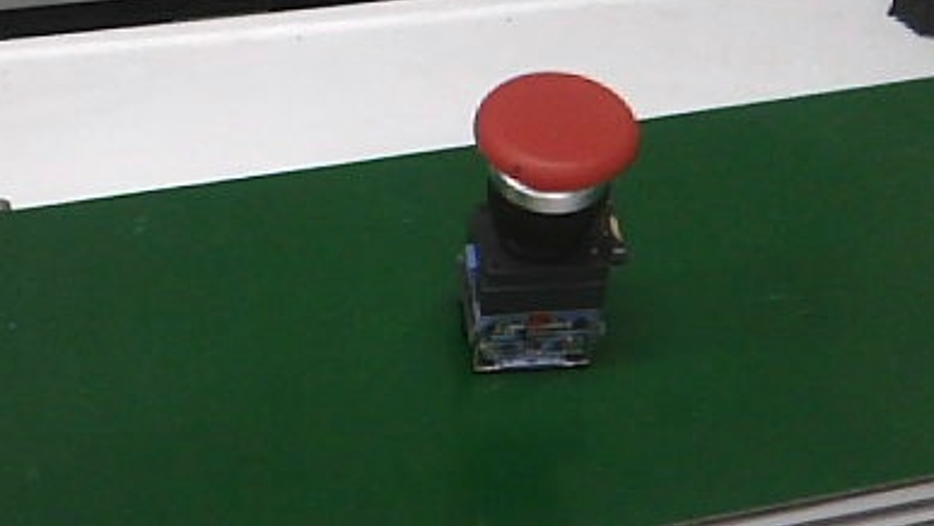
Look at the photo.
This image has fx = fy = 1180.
Q: Could a parallel gripper set to 0.06 m close around the red button near (558, 131)?
A: yes
Q: What is the distance between the camera and the red button near (558, 131) in m?
A: 0.263
